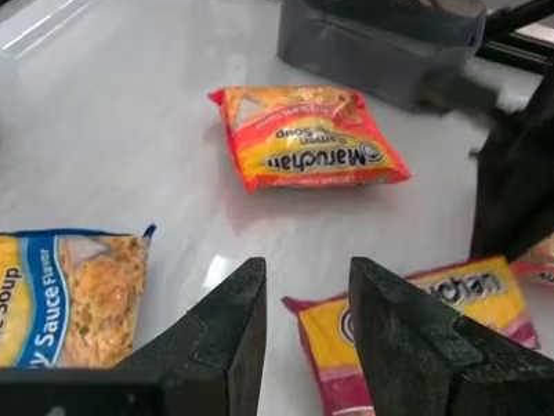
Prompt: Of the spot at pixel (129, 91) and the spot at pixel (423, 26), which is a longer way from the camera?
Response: The spot at pixel (423, 26).

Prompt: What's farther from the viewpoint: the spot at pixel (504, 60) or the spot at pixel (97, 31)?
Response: The spot at pixel (504, 60).

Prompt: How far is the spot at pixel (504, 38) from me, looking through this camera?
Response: ~22.8 in.

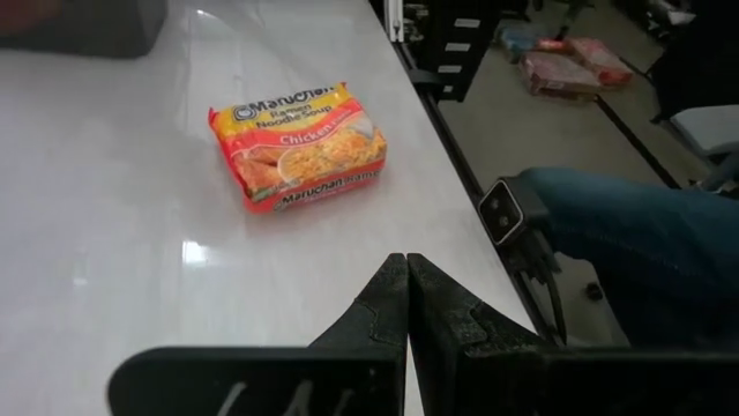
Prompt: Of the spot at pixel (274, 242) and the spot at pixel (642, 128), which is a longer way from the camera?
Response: The spot at pixel (642, 128).

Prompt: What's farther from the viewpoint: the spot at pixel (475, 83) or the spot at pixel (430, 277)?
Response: The spot at pixel (475, 83).

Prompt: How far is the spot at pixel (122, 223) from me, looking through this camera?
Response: ~10.8 in.

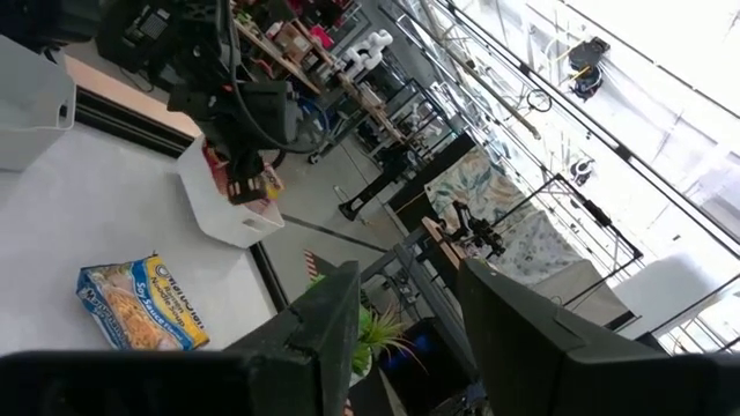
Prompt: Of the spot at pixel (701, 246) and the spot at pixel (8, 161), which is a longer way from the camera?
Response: The spot at pixel (701, 246).

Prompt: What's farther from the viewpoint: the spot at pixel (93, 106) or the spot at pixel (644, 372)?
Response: The spot at pixel (93, 106).

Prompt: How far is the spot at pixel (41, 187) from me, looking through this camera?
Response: ~17.0 in.

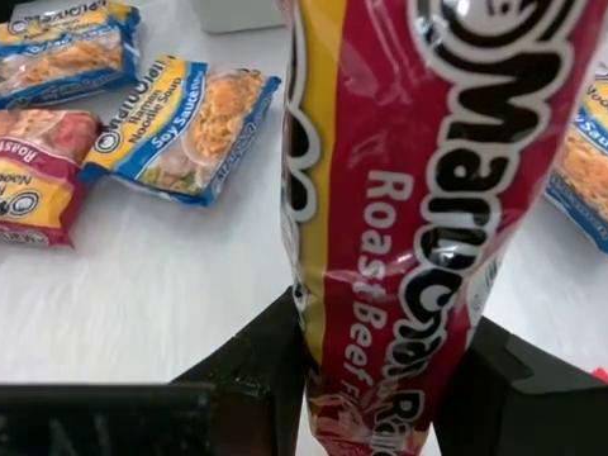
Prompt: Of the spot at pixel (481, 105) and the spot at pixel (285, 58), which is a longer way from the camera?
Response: The spot at pixel (285, 58).

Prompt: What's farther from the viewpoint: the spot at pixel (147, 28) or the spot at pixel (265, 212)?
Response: The spot at pixel (147, 28).

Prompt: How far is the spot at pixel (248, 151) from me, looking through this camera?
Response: ~12.4 in.

